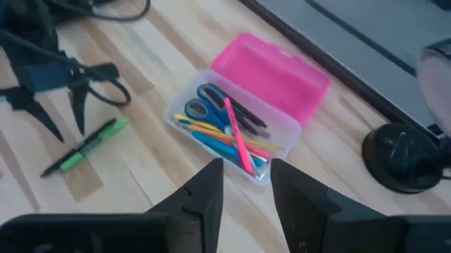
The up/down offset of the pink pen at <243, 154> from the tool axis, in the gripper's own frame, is 0.118 meters down.
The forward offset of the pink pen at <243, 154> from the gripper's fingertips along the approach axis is 0.243 meters.
